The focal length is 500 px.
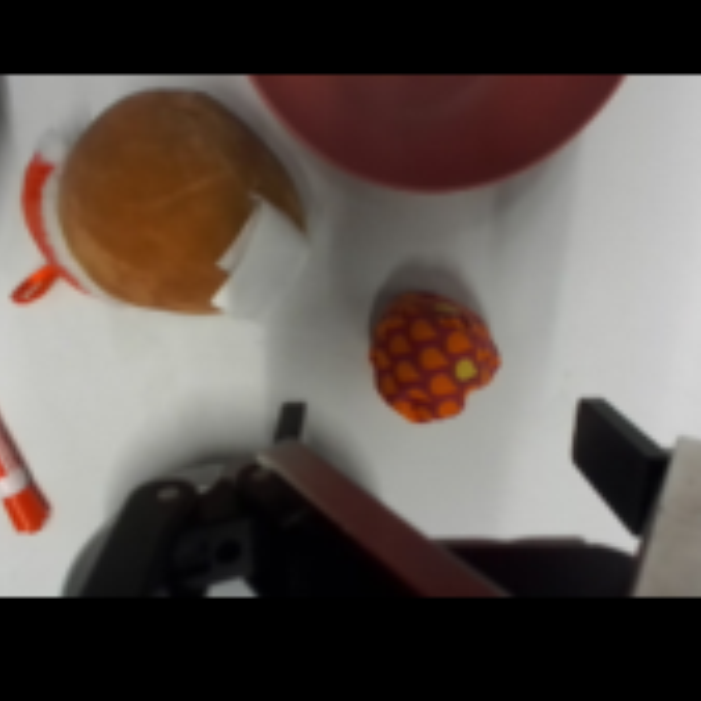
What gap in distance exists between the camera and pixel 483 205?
26.6 cm

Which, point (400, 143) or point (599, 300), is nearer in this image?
point (400, 143)

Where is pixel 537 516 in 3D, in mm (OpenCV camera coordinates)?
(118, 105, 322)

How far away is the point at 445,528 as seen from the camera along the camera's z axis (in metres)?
0.322

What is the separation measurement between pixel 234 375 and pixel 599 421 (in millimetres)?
202

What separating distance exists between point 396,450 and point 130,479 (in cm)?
16.1

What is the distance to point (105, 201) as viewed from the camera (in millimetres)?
184

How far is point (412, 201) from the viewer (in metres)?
0.263

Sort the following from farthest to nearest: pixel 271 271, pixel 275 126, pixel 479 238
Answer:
pixel 479 238
pixel 275 126
pixel 271 271

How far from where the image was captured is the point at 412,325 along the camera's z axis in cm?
23.3

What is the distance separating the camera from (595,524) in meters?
0.326

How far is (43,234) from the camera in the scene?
0.720 ft

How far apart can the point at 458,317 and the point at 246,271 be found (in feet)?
0.336

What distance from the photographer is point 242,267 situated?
18.0 centimetres

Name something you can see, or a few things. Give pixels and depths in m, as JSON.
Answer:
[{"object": "white table", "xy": [686, 267], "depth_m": 0.281}, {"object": "red ball", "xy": [433, 354], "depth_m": 0.230}]

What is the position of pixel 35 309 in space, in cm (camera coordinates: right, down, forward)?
(-17.1, -2.3, 26.9)

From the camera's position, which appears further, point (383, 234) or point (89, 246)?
point (383, 234)
